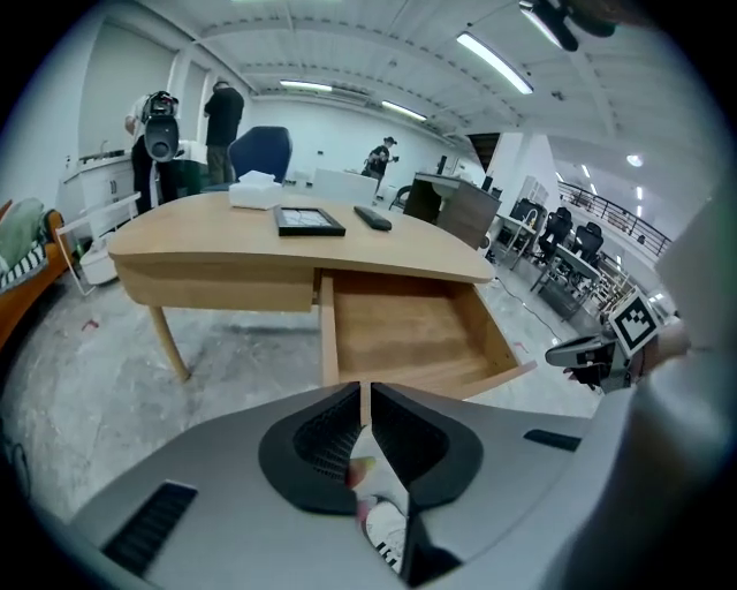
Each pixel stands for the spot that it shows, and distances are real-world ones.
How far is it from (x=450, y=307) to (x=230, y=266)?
44.7cm

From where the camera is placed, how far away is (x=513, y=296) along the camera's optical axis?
60.53 inches

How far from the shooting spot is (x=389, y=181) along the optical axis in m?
4.41

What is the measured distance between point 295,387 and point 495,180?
4581 mm

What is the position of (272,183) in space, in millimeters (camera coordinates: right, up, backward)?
(-216, 259, -328)

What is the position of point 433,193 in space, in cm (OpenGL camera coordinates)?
(71.2, 109.7, -161.5)

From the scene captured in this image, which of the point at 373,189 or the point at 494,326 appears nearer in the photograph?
the point at 494,326

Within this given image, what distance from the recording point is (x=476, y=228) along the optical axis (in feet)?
4.05

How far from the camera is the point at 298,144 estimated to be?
3.53 m

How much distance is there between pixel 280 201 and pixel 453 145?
5976mm

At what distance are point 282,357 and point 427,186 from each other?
1.94 meters

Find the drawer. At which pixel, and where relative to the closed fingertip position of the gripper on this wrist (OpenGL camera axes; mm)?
(403, 327), offset (61, -6, -206)

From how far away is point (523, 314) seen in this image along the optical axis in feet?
4.27

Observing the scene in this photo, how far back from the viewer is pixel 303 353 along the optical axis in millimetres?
576

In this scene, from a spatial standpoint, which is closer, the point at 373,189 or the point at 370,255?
the point at 370,255

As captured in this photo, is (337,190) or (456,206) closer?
(456,206)

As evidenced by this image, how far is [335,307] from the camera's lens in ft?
0.99

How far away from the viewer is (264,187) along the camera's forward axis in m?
0.30
